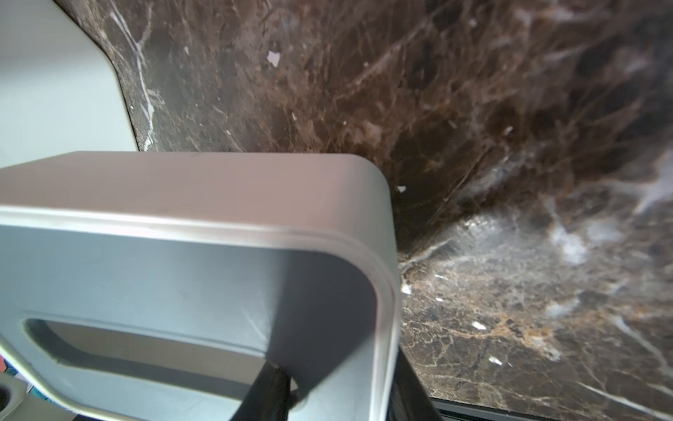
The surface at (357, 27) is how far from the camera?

Its depth is about 81 mm.

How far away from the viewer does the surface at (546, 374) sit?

Depth: 117 mm.

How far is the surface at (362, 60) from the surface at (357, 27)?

9 mm

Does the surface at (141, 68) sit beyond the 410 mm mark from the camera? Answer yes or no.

no

